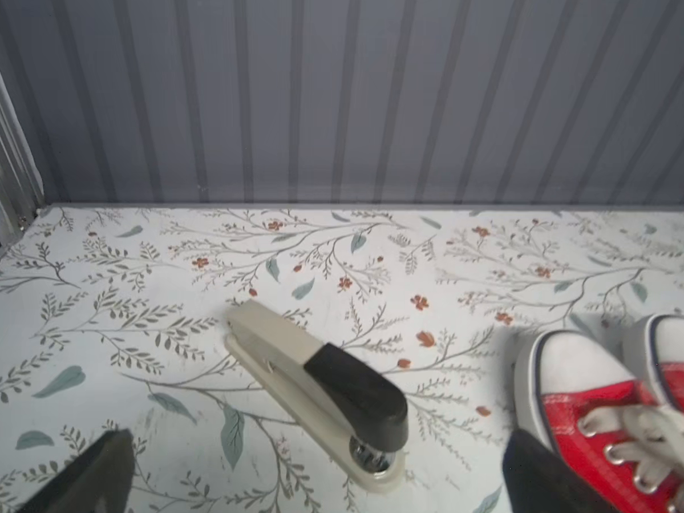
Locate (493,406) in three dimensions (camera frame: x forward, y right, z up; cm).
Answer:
(29.8, 10.9, -10.1)

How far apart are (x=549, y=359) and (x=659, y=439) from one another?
0.228 feet

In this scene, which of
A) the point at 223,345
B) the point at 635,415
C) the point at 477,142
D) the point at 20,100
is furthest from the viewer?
the point at 477,142

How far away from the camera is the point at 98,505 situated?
3.21 inches

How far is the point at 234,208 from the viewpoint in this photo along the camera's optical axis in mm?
443

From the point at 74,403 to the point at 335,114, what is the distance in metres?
0.340

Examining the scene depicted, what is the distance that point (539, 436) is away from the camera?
25.7 centimetres

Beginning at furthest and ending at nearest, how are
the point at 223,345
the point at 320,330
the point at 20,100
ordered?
1. the point at 20,100
2. the point at 320,330
3. the point at 223,345

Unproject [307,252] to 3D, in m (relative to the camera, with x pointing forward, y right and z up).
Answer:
(0.400, -0.037, 0.005)

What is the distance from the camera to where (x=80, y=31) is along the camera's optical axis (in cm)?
32.5

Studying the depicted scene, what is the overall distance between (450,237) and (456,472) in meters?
0.242

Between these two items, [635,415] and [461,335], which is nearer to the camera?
[635,415]

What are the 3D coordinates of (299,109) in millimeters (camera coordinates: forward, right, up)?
(406, -47, 150)

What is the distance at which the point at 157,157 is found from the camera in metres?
0.410

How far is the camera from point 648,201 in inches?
22.86

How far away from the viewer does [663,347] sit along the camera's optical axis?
1.001ft

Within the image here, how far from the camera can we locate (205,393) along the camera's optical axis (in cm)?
27.4

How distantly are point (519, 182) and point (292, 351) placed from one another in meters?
0.405

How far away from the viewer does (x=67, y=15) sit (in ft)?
1.037

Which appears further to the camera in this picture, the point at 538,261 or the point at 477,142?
the point at 477,142

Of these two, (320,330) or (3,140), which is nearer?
(320,330)

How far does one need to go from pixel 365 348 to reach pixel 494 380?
3.97 inches

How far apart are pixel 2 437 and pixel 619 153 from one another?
68.3 cm
